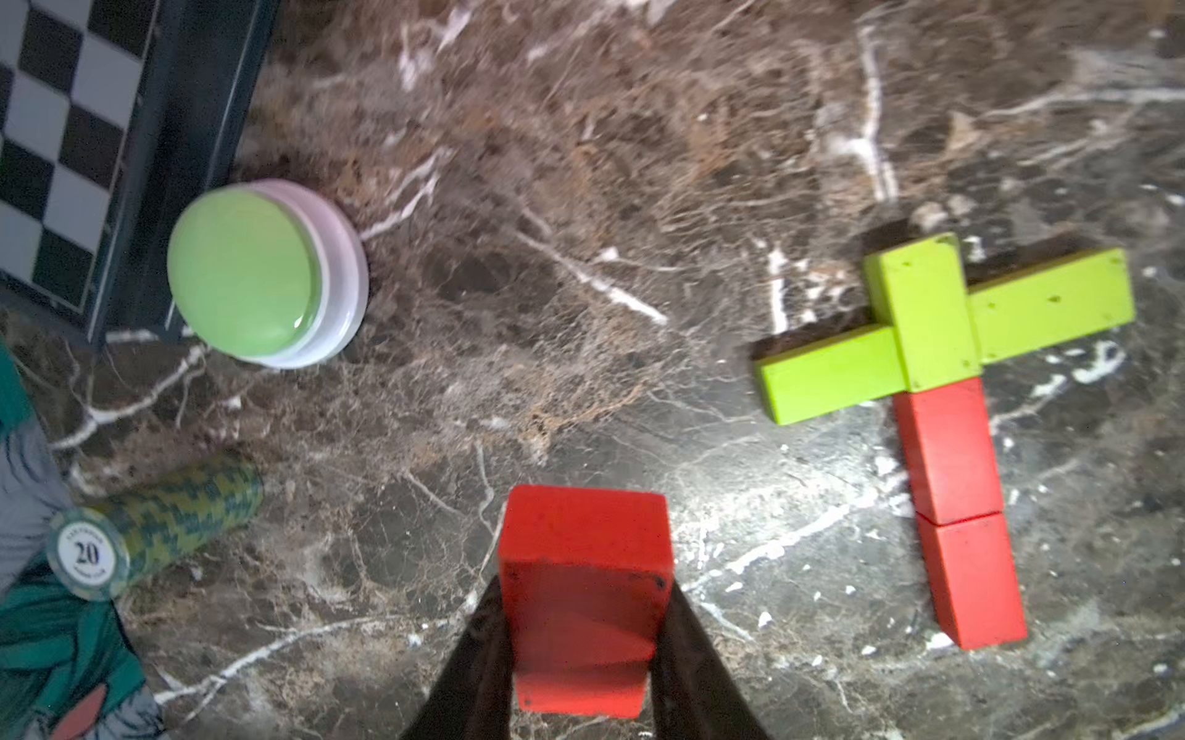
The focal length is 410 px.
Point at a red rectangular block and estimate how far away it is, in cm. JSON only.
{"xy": [944, 414], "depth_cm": 18.4}
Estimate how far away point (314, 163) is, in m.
0.211
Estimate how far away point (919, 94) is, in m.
0.182
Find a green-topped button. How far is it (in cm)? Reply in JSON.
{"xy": [244, 273], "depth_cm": 18.6}
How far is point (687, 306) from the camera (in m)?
0.202
